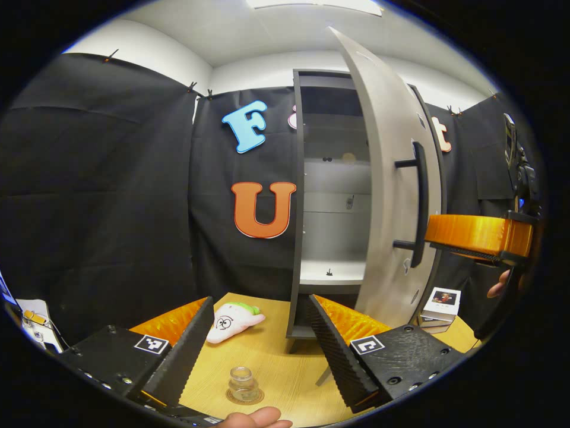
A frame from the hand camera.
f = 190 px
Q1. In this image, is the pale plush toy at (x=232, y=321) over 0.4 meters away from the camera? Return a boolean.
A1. true

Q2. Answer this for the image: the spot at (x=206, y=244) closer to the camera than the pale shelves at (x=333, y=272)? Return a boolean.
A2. false

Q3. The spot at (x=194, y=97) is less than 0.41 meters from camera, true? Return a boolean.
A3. false

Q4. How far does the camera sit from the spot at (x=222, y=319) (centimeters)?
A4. 51.1 centimeters

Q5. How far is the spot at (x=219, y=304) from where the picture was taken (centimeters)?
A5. 74.7 centimeters

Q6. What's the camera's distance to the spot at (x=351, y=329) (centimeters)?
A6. 8.9 centimeters

